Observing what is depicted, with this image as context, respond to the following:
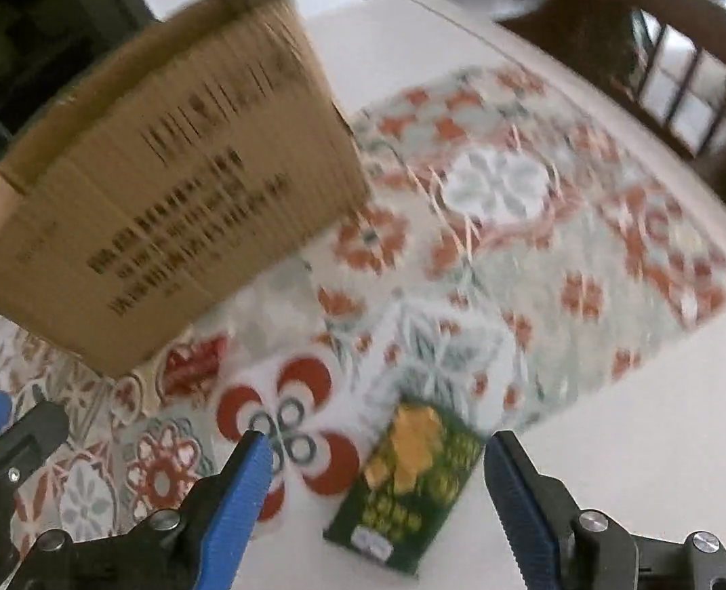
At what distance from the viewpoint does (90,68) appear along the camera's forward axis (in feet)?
3.790

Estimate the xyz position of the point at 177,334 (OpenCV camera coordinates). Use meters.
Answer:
(-0.131, 0.026, 0.275)

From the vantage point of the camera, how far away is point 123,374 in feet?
0.878

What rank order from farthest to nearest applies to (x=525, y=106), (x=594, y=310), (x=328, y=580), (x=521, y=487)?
1. (x=525, y=106)
2. (x=594, y=310)
3. (x=328, y=580)
4. (x=521, y=487)

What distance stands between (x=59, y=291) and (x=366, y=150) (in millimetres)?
238

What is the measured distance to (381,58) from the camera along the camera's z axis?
38.7 centimetres

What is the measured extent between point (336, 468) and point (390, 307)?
0.308 ft

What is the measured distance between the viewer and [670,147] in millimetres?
364

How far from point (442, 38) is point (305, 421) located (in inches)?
15.60

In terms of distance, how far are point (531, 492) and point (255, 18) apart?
0.205 meters

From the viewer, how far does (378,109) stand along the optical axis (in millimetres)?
338

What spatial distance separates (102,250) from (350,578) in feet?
0.699

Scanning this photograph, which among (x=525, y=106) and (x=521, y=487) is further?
(x=525, y=106)

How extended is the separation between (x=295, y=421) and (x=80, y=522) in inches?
7.91

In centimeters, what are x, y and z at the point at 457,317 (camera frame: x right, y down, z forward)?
(5.1, 1.2, 22.3)

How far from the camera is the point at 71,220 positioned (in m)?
0.173

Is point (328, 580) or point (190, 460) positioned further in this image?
point (190, 460)

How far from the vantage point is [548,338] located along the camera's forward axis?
20.2cm

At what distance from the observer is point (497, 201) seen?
254mm

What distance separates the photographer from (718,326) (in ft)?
0.563

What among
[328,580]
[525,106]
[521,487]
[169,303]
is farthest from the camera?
[525,106]

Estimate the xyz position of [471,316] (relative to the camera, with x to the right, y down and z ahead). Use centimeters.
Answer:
(5.9, 1.1, 22.1)
